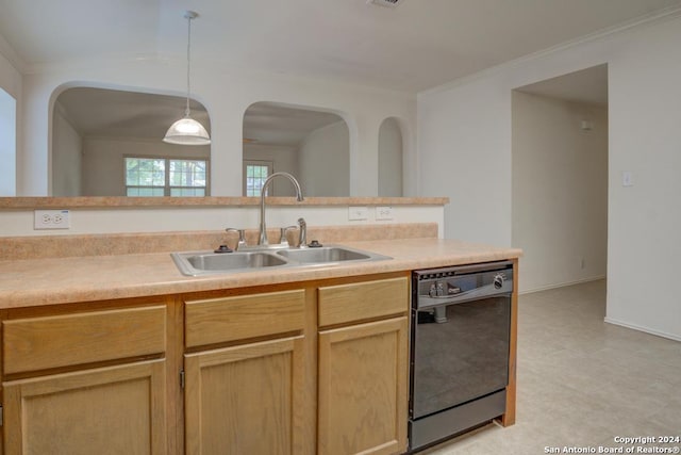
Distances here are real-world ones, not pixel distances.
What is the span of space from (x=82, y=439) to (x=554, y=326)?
3.34m

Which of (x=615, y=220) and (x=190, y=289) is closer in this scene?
(x=190, y=289)

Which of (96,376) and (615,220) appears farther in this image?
(615,220)

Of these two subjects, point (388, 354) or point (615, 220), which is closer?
point (388, 354)

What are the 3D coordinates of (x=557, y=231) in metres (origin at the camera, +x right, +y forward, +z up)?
(2.60, 4.74, -0.05)

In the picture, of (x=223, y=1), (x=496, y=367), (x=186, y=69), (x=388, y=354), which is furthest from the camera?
(x=186, y=69)

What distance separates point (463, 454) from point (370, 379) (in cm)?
59

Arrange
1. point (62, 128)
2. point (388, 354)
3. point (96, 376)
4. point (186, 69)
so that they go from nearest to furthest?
1. point (96, 376)
2. point (388, 354)
3. point (186, 69)
4. point (62, 128)

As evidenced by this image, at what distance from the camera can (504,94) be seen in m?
4.30

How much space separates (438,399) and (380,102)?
14.2ft

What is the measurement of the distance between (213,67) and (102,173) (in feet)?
17.3

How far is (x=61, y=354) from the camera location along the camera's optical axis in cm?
103

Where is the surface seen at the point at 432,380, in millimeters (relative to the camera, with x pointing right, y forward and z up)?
(371, 1592, -617)

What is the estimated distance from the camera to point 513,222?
14.1 ft

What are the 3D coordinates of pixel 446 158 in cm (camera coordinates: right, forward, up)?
(136, 508, 89)

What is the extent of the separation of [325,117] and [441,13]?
4.05m

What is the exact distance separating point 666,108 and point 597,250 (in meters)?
2.61

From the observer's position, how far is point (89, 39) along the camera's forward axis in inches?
136

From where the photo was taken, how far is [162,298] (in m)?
1.14

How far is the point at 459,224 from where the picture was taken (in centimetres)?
492

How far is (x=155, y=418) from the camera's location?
115 cm

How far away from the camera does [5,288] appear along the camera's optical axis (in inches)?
40.6

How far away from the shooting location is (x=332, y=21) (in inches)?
129
